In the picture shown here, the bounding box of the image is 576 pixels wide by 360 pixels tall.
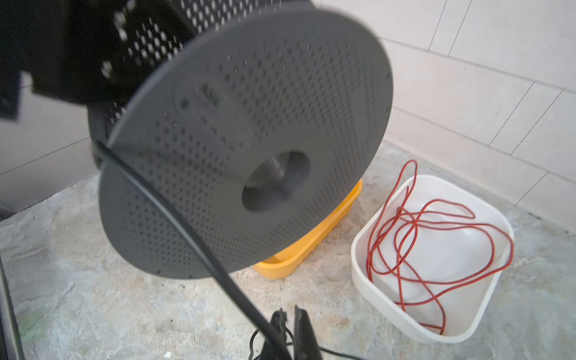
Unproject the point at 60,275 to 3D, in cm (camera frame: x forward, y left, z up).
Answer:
(38.4, 36.5, -14.2)

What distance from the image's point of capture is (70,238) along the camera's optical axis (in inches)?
16.85

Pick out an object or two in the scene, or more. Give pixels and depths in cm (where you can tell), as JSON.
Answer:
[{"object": "grey spool", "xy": [243, 143], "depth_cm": 12.4}, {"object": "black cable", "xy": [221, 276]}]

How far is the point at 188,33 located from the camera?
129 millimetres

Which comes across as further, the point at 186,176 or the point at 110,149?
the point at 186,176

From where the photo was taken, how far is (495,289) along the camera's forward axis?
358 mm

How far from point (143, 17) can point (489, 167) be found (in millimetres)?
610

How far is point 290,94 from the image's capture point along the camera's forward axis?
4.71 inches

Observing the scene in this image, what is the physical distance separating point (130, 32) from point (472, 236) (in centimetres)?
50.4

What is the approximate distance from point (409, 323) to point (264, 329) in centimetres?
27.5

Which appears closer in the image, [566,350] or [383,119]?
[383,119]

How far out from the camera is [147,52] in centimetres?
12.6

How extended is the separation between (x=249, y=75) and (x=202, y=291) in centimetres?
34.8

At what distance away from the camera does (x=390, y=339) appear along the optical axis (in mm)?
316

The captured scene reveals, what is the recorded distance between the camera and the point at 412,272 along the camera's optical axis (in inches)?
14.69

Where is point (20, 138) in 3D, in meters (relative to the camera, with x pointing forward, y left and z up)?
(0.471, 0.515, 0.076)

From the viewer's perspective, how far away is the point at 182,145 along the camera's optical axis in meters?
0.106

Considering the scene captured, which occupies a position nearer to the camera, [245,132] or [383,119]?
[245,132]
